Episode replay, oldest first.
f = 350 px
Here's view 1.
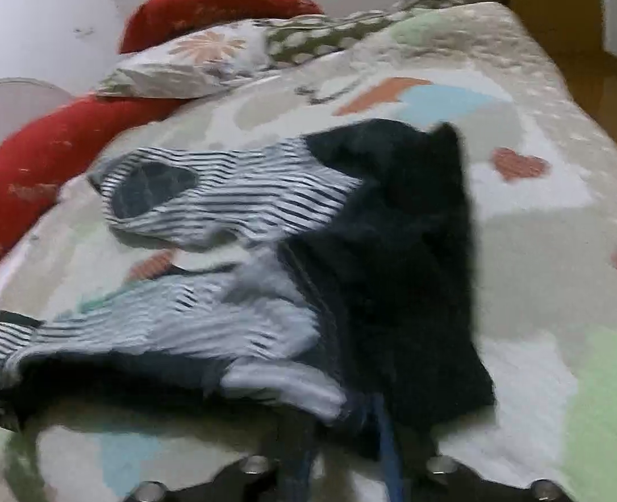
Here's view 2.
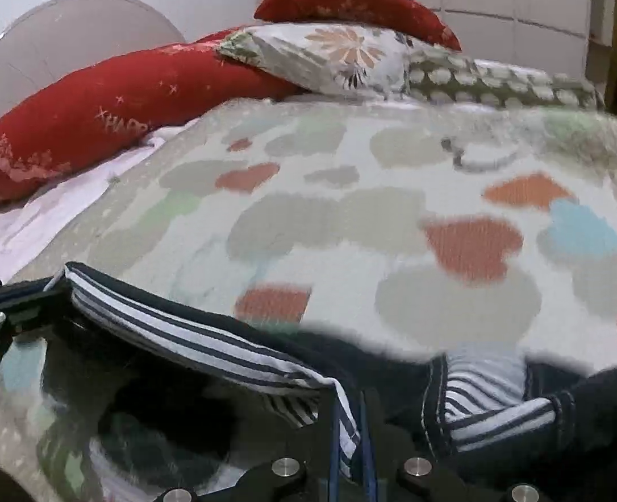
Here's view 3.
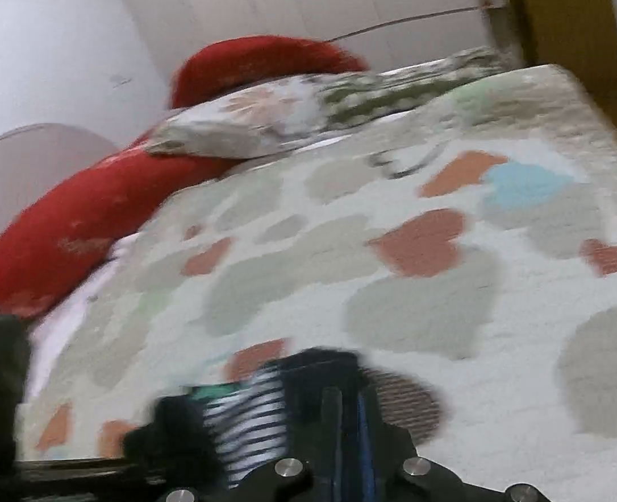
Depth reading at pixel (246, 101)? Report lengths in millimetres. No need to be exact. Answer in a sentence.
Pixel (246, 101) sits 802 mm from the camera.
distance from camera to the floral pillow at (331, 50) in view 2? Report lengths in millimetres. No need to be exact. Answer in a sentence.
The floral pillow at (331, 50) in view 2 appears at a camera distance of 690 mm.
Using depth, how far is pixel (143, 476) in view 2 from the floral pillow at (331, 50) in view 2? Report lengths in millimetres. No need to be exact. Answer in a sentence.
The distance of pixel (143, 476) in view 2 from the floral pillow at (331, 50) in view 2 is about 798 mm.
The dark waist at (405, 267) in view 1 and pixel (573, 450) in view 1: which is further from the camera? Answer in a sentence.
As for the dark waist at (405, 267) in view 1 and pixel (573, 450) in view 1, the farther away is the dark waist at (405, 267) in view 1.
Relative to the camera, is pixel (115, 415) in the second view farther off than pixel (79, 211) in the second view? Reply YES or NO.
NO
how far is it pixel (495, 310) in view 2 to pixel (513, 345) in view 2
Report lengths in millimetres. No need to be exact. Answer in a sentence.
The distance separating pixel (495, 310) in view 2 and pixel (513, 345) in view 2 is roughly 33 mm.
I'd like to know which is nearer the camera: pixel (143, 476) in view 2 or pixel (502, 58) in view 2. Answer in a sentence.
Between pixel (143, 476) in view 2 and pixel (502, 58) in view 2, the one that comes first in depth is pixel (143, 476) in view 2.
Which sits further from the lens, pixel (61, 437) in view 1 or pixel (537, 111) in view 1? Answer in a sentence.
Depth comparison of pixel (537, 111) in view 1 and pixel (61, 437) in view 1: the farther is pixel (537, 111) in view 1.
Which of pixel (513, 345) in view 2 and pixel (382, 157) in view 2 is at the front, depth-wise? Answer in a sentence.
From the camera's viewpoint, the closer of pixel (513, 345) in view 2 and pixel (382, 157) in view 2 is pixel (513, 345) in view 2.
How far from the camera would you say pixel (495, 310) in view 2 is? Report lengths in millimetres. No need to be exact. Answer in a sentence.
The camera depth at pixel (495, 310) in view 2 is 228 mm.
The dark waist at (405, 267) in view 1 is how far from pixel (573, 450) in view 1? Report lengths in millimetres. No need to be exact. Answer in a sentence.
The direct distance between pixel (573, 450) in view 1 and the dark waist at (405, 267) in view 1 works out to 105 mm.
